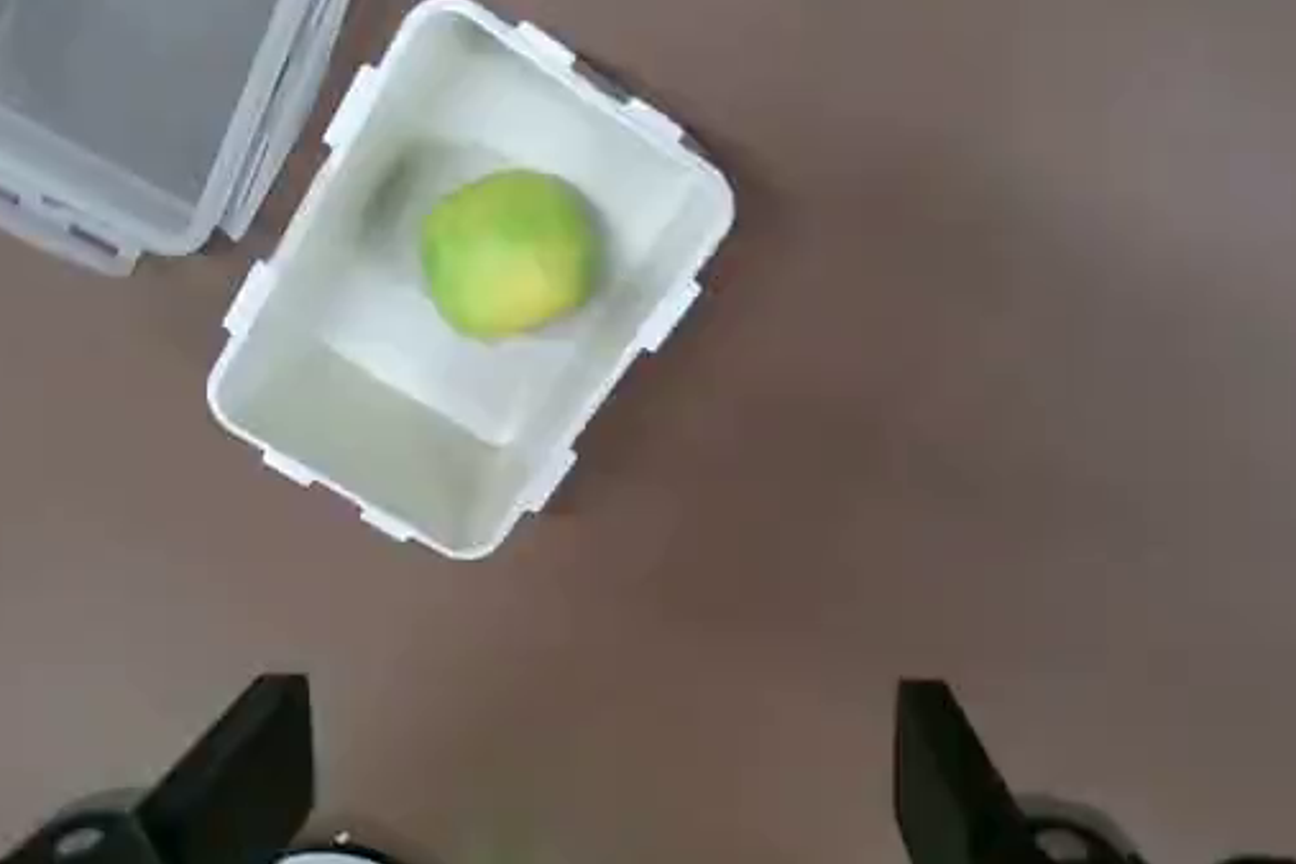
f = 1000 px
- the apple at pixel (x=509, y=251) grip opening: 3.3 in
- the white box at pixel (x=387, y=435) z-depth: 20.0 in
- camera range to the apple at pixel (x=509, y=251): 17.8 in
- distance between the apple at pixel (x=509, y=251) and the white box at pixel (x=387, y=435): 4.9 in
